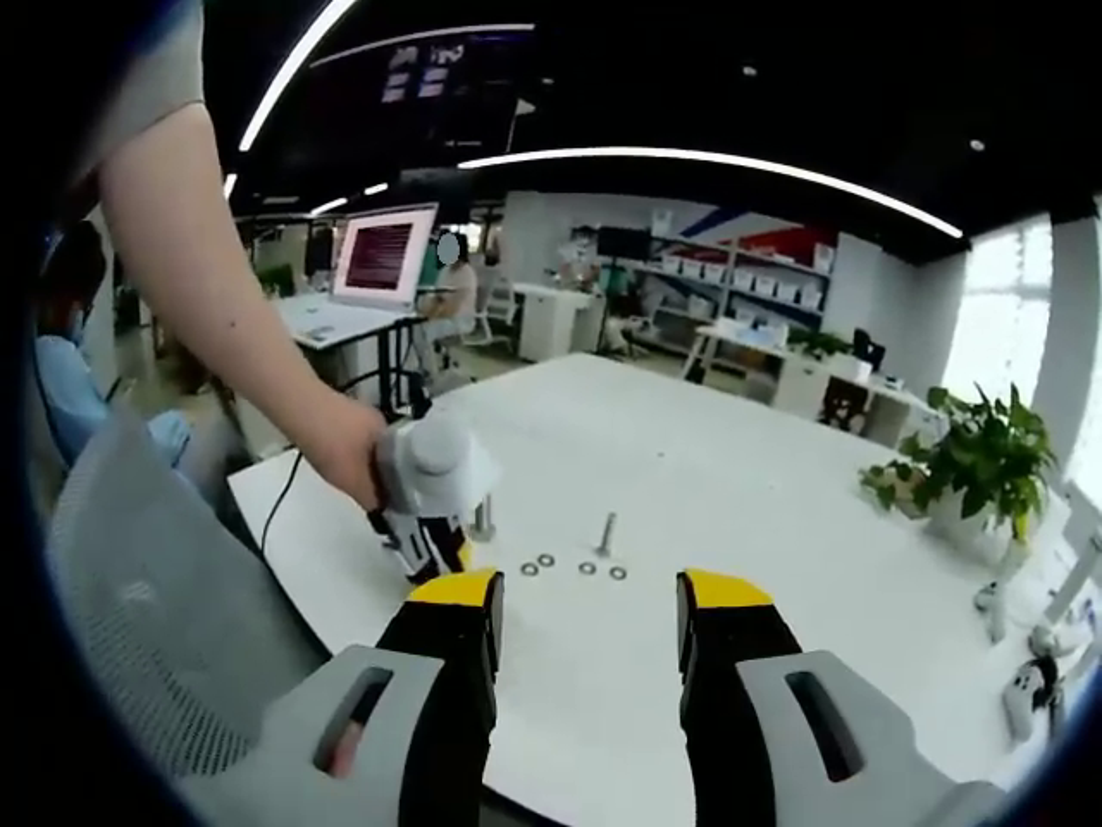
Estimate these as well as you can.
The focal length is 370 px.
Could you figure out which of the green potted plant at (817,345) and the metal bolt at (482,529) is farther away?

The green potted plant

